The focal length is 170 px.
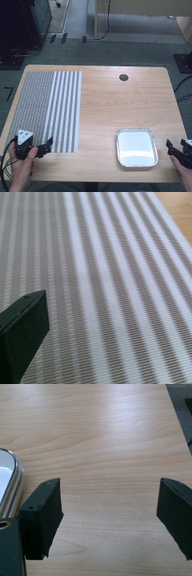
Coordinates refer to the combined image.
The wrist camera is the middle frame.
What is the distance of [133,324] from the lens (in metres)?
0.148

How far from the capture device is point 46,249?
0.627 ft

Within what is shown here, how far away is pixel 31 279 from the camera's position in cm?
16.8

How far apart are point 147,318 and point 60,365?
0.268 feet

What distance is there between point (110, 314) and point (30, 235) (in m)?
0.129

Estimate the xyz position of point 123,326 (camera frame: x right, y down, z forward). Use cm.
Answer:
(2.4, 3.3, 14.7)

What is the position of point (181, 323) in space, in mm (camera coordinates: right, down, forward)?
(78, 32, 151)

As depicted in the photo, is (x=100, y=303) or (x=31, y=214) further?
(x=31, y=214)

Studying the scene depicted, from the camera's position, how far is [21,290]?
161mm

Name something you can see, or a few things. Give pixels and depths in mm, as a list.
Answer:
- placemat [101, 272]: 178 mm

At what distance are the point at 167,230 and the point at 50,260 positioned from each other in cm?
15.8

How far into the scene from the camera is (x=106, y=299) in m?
0.161

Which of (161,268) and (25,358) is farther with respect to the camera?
(161,268)

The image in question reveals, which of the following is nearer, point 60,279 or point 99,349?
point 99,349

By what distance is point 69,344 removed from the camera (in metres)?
0.136

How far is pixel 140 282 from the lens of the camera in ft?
0.574

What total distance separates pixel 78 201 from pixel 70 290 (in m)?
0.150

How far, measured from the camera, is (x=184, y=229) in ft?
0.767
